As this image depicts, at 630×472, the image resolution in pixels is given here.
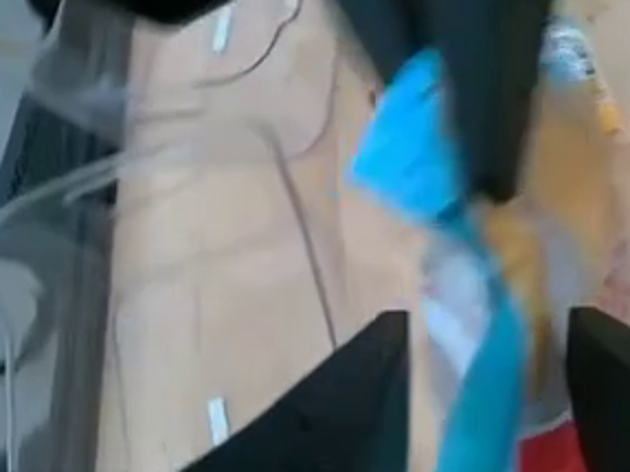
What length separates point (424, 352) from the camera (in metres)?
0.394

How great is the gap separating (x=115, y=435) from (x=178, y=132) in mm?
202

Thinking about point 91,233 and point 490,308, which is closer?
point 490,308

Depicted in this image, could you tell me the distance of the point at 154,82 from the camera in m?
0.535

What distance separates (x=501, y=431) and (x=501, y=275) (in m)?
0.024

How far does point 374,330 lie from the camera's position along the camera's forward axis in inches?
3.82

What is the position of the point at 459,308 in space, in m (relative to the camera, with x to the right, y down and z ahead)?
(0.024, 0.012, 0.114)

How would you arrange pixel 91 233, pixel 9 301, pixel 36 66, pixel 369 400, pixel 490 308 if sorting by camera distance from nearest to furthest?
pixel 369 400 < pixel 490 308 < pixel 9 301 < pixel 36 66 < pixel 91 233

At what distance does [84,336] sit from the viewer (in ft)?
1.500

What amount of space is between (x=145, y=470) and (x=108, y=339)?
0.284ft

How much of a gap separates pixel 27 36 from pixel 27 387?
1.703 meters

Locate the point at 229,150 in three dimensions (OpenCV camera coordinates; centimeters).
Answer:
(-5.5, -5.8, 49.0)

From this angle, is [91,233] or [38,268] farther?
[91,233]

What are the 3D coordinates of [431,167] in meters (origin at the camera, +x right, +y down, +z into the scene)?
(0.017, -0.010, 0.099)

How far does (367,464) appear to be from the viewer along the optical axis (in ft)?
0.232

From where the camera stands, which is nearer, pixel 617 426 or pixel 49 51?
pixel 617 426

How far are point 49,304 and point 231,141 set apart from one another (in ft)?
0.495

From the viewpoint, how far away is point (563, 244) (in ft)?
0.377

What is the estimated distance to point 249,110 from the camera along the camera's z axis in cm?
49.6

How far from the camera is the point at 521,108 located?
0.101 metres

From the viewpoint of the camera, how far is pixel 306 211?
1.484ft

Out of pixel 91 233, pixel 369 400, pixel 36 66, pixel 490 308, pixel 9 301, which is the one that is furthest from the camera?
pixel 91 233

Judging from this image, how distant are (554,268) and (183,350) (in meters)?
0.361
